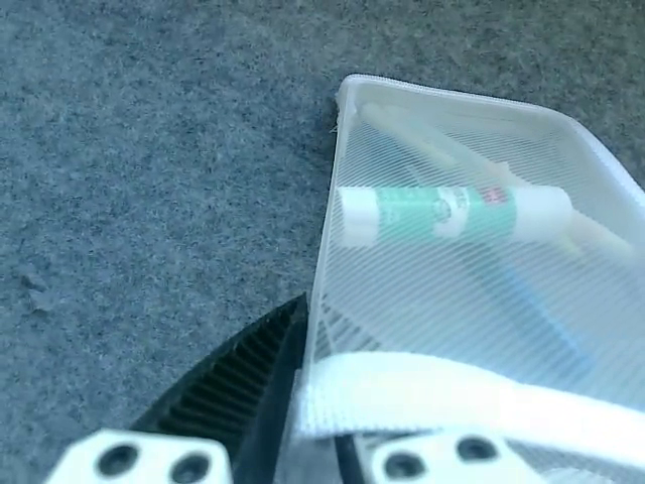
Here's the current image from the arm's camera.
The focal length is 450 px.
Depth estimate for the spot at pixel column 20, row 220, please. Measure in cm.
27.0
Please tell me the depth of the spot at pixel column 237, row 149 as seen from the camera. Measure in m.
0.286
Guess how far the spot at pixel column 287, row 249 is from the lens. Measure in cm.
27.4
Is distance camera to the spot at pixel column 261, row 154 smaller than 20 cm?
no
